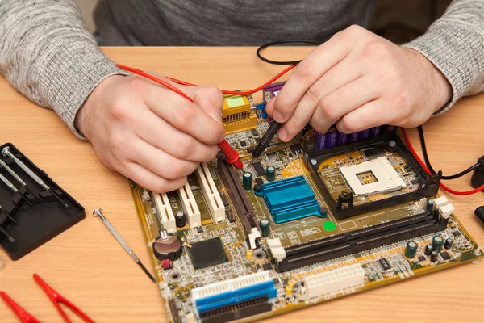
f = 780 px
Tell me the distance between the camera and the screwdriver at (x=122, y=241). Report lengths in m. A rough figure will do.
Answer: Looks like 0.57 m.
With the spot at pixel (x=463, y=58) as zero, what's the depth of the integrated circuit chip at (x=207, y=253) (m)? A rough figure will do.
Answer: Just about -0.11 m.
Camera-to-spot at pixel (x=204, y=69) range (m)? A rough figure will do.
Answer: The depth is 0.73 m.
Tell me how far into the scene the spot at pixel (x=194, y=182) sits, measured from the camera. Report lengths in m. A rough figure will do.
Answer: I'd estimate 0.61 m.
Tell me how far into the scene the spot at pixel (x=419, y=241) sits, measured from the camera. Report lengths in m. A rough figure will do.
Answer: The depth is 0.57 m.
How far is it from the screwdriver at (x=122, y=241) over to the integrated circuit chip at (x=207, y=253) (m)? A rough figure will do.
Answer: About 0.07 m apart.
